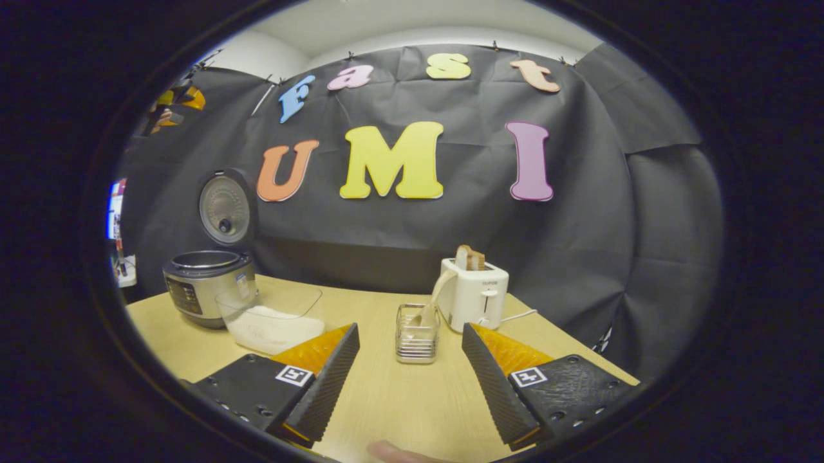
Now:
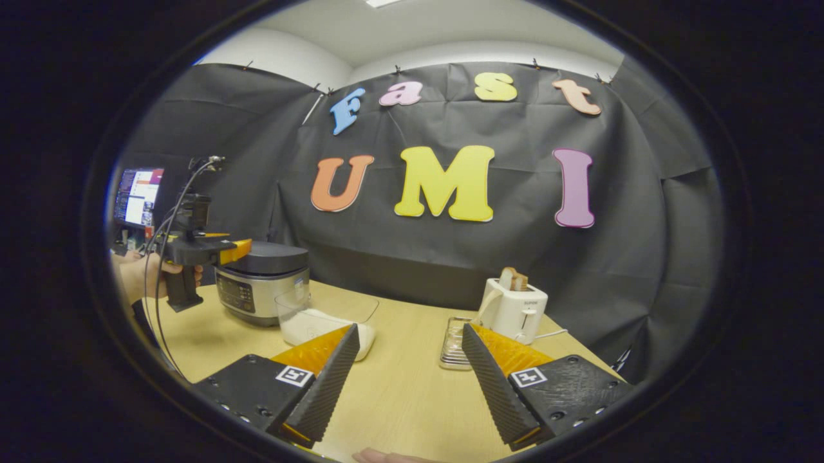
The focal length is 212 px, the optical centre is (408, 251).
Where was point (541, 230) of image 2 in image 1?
[496, 205]
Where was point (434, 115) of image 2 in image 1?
[382, 95]
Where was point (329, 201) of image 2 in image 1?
[274, 191]
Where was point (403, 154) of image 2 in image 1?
[347, 135]
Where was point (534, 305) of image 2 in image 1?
[494, 286]
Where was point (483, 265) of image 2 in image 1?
[435, 245]
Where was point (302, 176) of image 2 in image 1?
[248, 168]
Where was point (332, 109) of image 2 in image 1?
[281, 98]
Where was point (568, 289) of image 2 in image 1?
[530, 265]
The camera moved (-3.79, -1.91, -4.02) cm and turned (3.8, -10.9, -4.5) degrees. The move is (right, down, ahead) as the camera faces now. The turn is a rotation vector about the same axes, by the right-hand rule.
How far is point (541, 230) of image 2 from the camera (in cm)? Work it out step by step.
In image 1: (496, 205)
Lens distortion: too large to triangulate
Depth ≈ 59.4 cm
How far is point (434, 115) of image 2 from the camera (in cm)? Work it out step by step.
In image 1: (382, 95)
Lens distortion: too large to triangulate
Depth ≈ 71.5 cm
